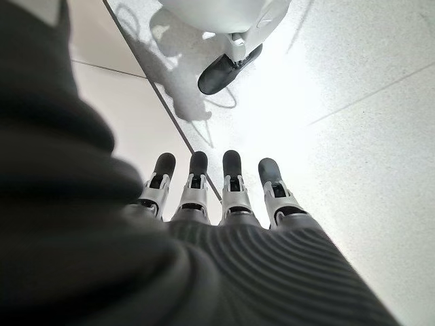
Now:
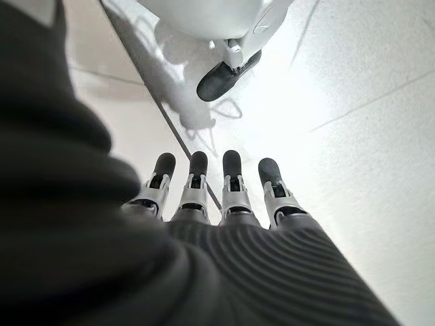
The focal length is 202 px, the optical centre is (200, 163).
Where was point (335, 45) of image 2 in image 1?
[334, 39]
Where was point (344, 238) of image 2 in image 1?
[339, 228]
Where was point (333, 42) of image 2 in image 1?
[332, 36]
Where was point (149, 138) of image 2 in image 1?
[152, 131]
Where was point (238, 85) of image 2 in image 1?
[239, 78]
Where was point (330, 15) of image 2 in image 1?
[330, 9]
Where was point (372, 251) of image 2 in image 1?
[365, 240]
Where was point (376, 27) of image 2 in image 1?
[374, 22]
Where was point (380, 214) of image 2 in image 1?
[374, 205]
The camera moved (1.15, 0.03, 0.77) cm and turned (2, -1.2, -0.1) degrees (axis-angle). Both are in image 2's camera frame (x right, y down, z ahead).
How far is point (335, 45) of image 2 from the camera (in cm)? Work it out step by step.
In image 1: (334, 39)
Lens distortion: small
With the camera's turn undone = (334, 39) rotated by (-2, 1.2, 0.1) degrees = (338, 47)
Shift in x = 338 - 335 = 3 px, too small to triangulate
Depth: about 46.1 cm
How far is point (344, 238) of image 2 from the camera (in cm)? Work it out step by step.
In image 1: (339, 228)
Lens distortion: small
With the camera's turn undone = (339, 228) rotated by (-2, 1.2, 0.1) degrees = (347, 237)
Shift in x = 347 - 344 = 3 px, too small to triangulate
Depth: about 54.5 cm
